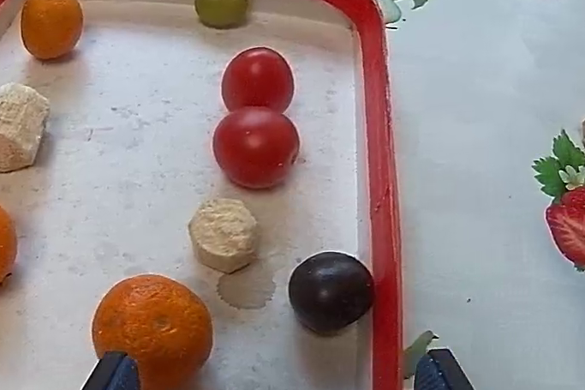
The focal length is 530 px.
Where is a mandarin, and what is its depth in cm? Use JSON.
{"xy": [152, 319], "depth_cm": 14.4}
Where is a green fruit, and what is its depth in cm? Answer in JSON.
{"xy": [223, 2], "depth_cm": 25.3}
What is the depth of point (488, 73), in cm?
27.7
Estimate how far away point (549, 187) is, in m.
0.235
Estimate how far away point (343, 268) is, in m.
0.172
